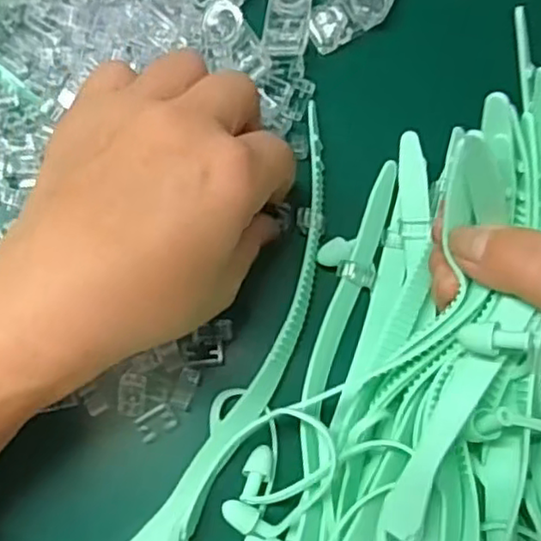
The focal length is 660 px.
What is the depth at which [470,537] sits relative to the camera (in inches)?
8.81

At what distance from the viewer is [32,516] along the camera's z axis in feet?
0.873

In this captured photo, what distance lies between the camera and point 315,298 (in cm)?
28.4

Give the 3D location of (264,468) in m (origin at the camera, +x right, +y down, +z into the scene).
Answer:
(-0.003, 0.080, 0.262)

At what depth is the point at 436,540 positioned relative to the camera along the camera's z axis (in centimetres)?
22.2

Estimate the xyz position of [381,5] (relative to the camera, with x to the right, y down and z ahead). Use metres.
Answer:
(0.051, -0.119, 0.308)

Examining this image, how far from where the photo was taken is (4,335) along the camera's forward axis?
193 mm

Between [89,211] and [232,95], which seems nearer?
[89,211]

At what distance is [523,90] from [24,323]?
0.564 feet

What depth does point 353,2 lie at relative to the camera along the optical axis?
30.8cm

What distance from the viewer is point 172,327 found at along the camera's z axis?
0.210m

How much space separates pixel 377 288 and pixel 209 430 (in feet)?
0.304

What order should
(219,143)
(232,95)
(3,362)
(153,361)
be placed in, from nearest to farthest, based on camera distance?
(3,362) → (219,143) → (232,95) → (153,361)

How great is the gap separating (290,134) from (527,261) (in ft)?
0.421

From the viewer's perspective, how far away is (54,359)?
0.195m

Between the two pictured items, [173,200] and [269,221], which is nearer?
[173,200]

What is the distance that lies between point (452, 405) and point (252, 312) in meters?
0.097

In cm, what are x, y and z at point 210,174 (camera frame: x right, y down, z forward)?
(-1.8, -2.9, 21.0)

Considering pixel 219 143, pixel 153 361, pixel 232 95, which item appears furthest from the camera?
pixel 153 361

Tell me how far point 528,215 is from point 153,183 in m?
0.125

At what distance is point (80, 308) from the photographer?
19.7cm

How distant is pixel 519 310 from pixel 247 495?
0.410ft

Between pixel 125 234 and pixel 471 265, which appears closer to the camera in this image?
pixel 125 234
